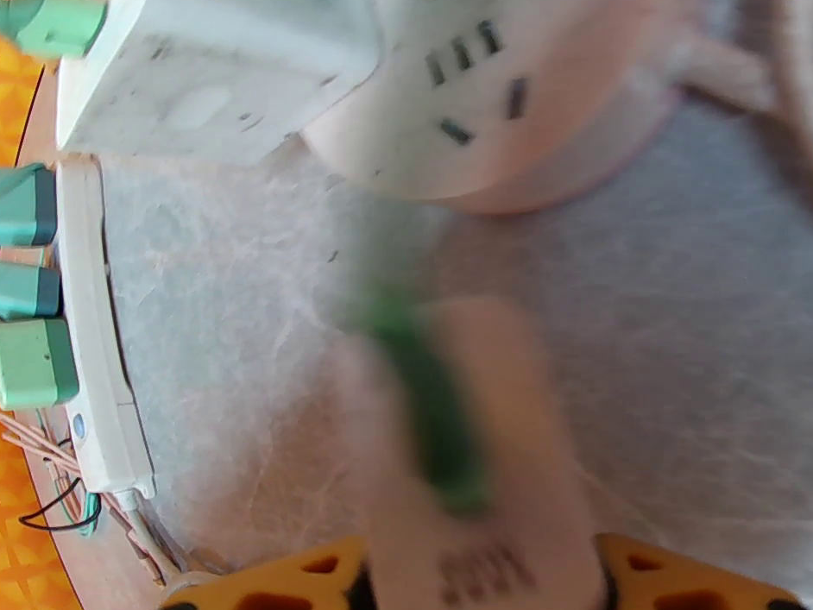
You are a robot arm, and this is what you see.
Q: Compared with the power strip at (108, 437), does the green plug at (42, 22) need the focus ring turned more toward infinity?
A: no
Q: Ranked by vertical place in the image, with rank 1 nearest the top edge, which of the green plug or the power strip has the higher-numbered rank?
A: the power strip
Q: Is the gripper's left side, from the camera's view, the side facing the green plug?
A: yes
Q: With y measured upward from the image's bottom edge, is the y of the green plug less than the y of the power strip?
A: no
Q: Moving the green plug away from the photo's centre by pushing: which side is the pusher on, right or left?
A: right
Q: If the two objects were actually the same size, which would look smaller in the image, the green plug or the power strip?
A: the power strip
